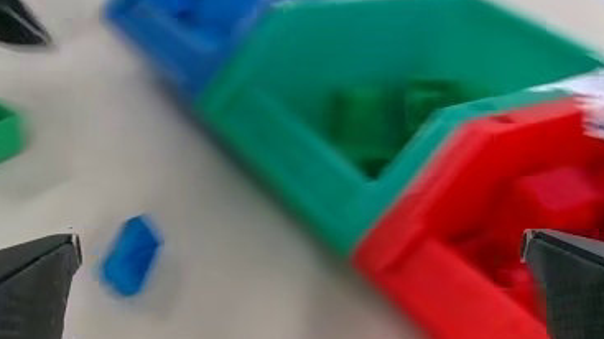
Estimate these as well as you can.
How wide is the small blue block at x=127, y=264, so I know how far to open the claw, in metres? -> 0.016 m
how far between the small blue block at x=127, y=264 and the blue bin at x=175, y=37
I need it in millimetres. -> 139 mm
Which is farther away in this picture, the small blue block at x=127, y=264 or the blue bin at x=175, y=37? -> The blue bin
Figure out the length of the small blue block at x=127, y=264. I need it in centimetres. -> 3.0 cm
